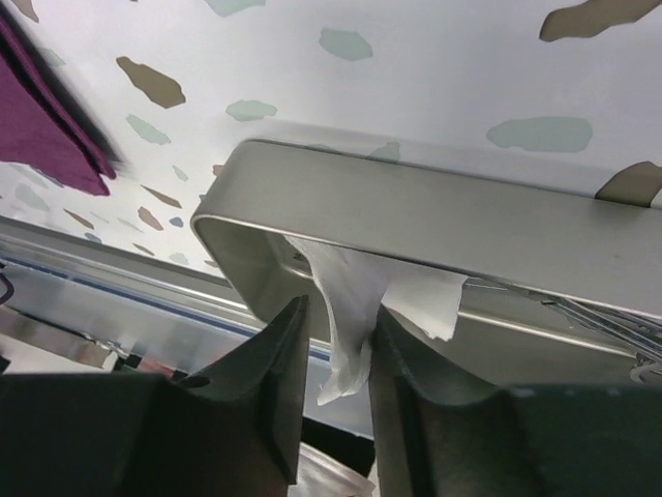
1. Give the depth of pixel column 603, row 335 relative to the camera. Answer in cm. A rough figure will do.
15
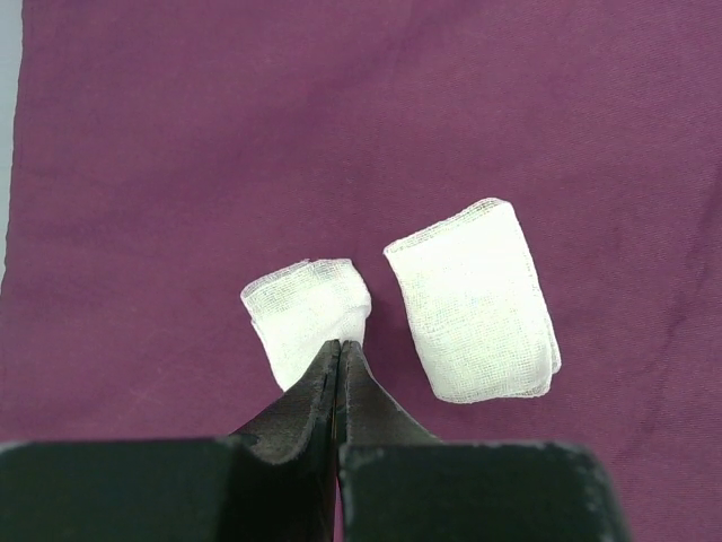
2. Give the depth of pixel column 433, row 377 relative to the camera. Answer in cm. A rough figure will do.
17
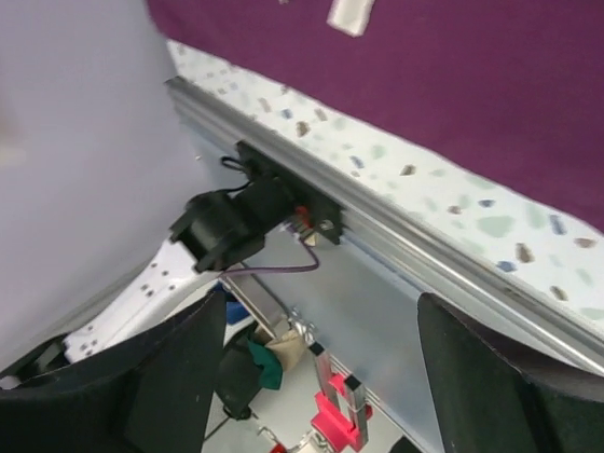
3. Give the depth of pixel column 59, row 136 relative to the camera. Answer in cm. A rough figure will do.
63
